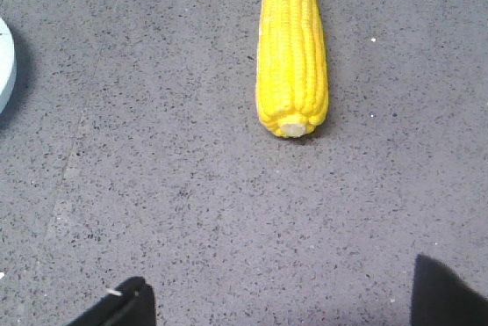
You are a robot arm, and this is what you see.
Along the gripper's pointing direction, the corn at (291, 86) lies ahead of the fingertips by 0.199 m.
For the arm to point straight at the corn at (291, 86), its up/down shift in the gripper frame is 0.032 m up.
